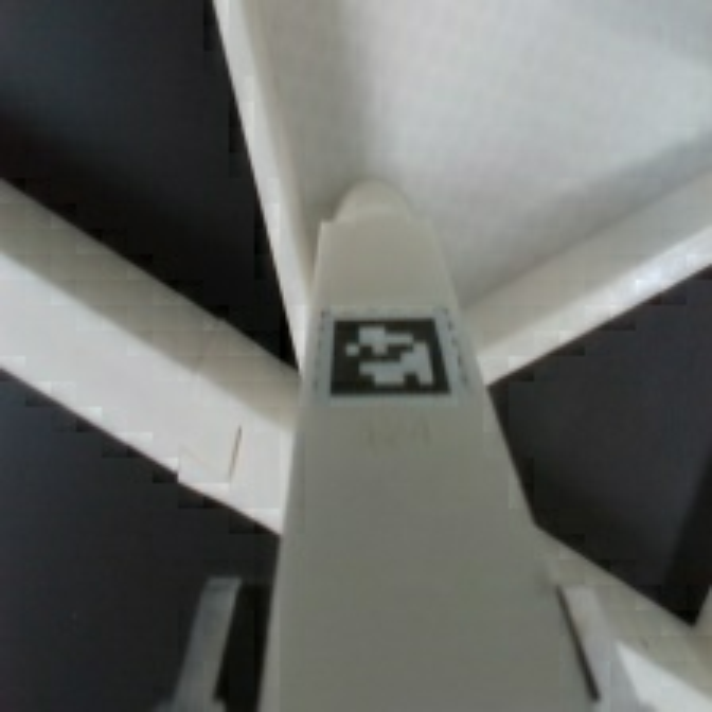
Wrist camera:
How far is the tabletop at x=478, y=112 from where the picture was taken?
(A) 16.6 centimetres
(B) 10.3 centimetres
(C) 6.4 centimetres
A
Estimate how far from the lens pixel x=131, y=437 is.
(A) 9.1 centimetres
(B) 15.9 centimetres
B
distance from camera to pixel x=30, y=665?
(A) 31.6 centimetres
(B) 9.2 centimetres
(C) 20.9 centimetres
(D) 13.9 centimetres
C
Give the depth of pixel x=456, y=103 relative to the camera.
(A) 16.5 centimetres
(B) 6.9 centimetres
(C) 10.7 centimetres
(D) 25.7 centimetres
A
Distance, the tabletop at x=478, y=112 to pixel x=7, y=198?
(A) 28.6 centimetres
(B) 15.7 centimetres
B
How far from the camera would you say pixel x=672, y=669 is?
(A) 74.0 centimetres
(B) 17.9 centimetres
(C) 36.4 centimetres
B
